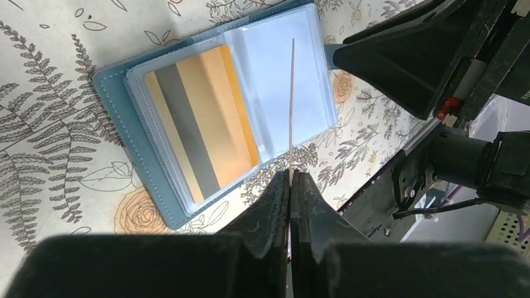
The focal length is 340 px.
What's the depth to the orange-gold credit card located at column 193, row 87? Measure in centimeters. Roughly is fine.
19
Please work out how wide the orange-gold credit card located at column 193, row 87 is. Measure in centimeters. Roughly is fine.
5
